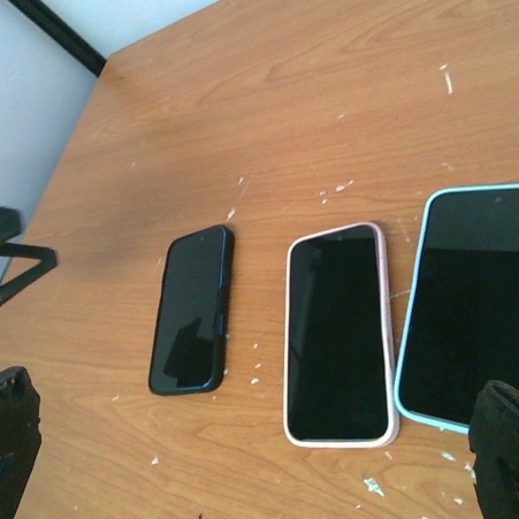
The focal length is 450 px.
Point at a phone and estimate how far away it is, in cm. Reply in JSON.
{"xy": [479, 308], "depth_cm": 25.7}
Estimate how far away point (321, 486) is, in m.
0.275
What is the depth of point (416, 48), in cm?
39.5
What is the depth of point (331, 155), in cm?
39.5
